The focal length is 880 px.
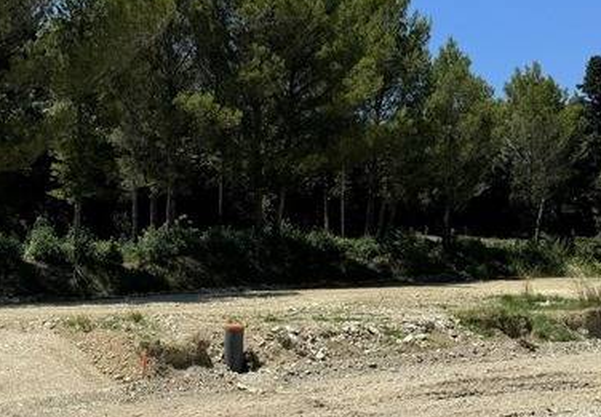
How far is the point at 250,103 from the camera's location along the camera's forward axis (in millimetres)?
28005

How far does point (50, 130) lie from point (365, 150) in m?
12.5

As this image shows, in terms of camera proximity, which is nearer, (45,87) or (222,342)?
(222,342)

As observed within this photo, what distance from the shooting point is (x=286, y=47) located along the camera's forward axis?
92.0 ft

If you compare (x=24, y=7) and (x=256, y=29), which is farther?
(x=256, y=29)

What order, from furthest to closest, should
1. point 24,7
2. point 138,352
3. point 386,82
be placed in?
point 386,82
point 24,7
point 138,352

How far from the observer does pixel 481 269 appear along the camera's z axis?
114ft

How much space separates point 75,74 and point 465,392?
13.1 m

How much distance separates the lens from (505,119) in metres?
42.4

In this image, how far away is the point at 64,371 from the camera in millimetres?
12232

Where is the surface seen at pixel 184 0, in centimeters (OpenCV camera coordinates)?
(-359, -642, 2721)

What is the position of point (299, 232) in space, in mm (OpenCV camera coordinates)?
(-45, 844, 31026)

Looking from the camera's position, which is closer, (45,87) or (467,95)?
(45,87)

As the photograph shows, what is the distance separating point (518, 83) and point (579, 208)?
16.0 metres

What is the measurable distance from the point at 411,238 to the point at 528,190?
11.2m

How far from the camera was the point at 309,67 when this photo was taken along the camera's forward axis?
28649 millimetres

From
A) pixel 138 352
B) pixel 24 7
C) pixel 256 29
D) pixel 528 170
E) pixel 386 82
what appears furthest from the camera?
pixel 528 170

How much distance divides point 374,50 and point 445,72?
6.07 meters

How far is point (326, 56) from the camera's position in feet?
92.7

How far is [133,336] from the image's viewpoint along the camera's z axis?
13.7 metres

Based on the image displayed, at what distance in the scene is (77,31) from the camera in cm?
2243

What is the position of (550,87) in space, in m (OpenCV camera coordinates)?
(12.01, -5.84, 43.43)

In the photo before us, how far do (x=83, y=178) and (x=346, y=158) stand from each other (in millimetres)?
8748
